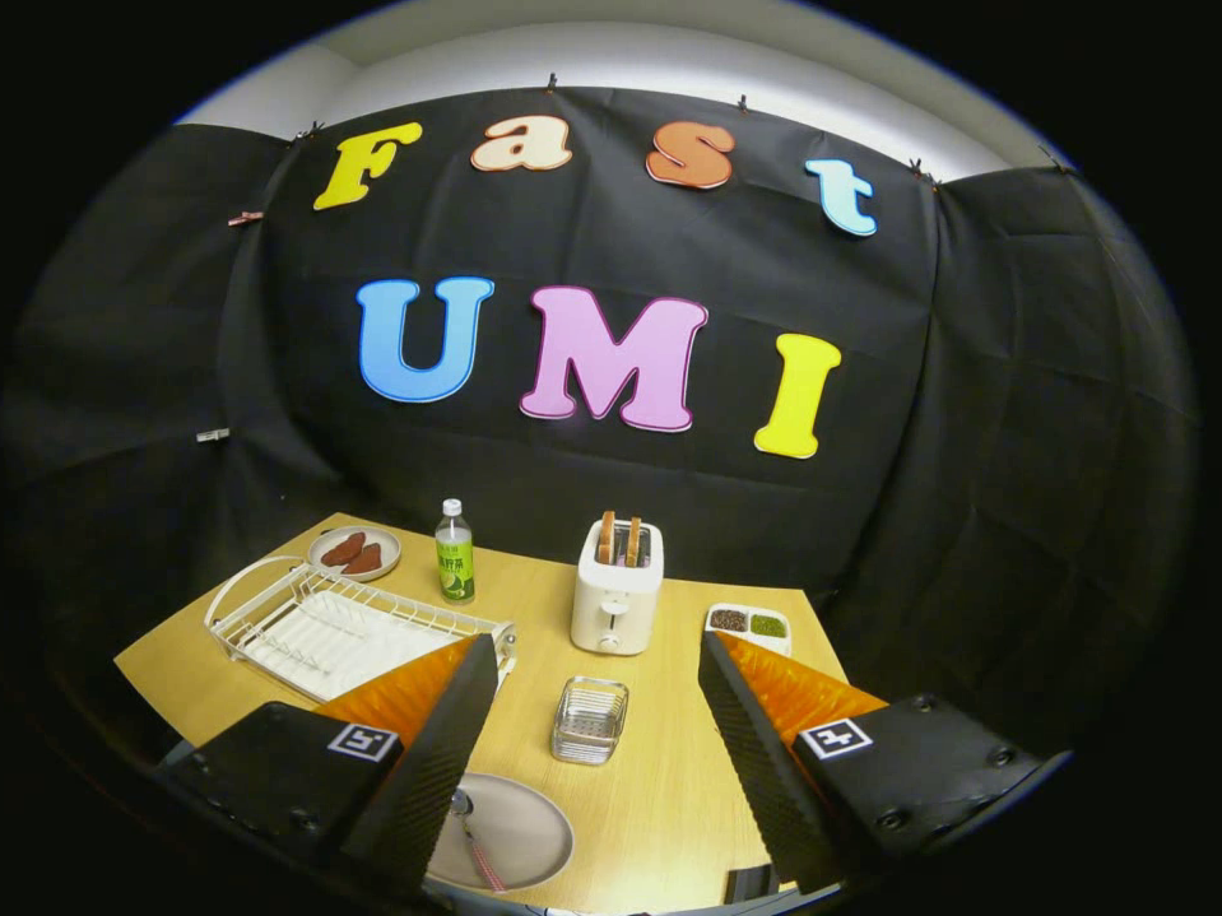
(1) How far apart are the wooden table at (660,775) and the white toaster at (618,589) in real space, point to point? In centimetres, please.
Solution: ~28.2cm
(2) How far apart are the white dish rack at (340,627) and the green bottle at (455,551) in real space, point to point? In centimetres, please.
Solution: ~24.4cm
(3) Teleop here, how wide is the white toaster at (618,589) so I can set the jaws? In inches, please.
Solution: ~4.3in
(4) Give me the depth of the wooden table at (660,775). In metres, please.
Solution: ~0.346m
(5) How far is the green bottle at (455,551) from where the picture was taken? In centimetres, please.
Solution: ~60.1cm
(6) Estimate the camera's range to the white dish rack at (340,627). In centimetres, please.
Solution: ~50.9cm
